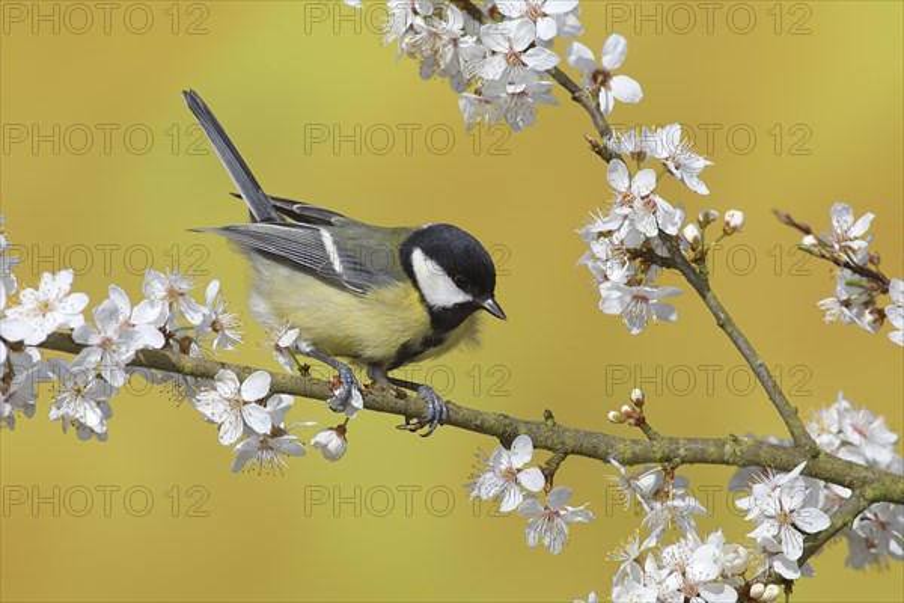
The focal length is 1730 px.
depth at the bird seen at (357, 281):
53.6 cm
pixel (403, 263) or the branch seen at (742, 347) in front:
the branch seen at (742, 347)
nearer the camera, pixel (797, 484) or pixel (375, 247):
pixel (797, 484)
pixel (422, 347) distance from viewpoint:
53.6 cm
